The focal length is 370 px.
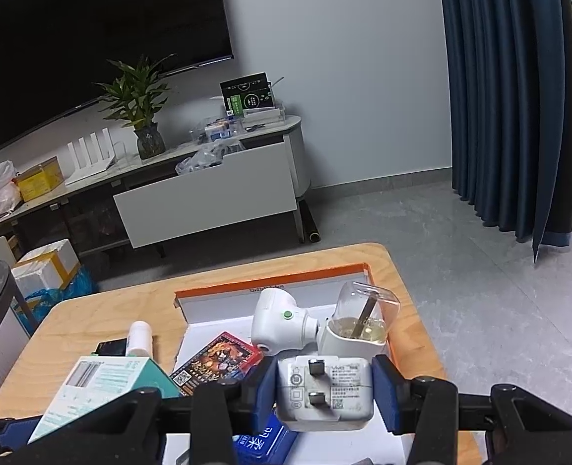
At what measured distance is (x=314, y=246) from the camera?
1353mm

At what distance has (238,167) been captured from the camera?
3.805ft

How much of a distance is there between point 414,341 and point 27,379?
508 millimetres

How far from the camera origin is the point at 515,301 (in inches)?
33.88

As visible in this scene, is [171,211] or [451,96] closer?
[171,211]

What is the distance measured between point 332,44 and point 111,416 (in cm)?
156.9

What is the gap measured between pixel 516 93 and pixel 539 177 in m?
0.28

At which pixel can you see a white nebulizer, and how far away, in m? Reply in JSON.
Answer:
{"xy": [281, 329], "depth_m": 0.338}

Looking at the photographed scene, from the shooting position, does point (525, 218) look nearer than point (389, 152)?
Yes

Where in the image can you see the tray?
(270, 286)

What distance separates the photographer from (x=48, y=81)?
51.20 inches

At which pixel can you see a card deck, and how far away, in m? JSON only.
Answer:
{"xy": [221, 362], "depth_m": 0.337}

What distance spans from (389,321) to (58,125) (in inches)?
67.96

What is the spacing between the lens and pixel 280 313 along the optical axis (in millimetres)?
346

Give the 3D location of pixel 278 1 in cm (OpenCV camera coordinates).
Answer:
(-5.4, -94.7, 130.3)

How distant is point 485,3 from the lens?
91.3 cm

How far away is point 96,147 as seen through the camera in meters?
1.47

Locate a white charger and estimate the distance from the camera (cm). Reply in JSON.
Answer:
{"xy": [326, 394], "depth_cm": 11.4}

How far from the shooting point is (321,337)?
290 mm

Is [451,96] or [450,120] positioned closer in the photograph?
[451,96]

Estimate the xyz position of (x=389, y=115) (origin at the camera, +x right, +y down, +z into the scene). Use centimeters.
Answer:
(44.0, -52.3, 153.3)
